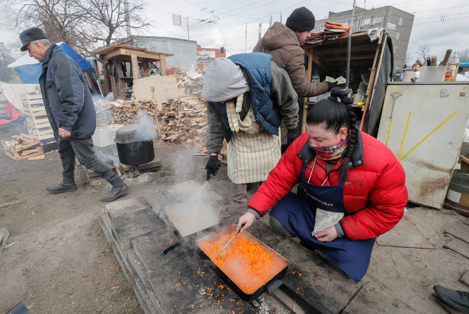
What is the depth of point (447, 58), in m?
3.37
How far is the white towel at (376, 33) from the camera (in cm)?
322.5
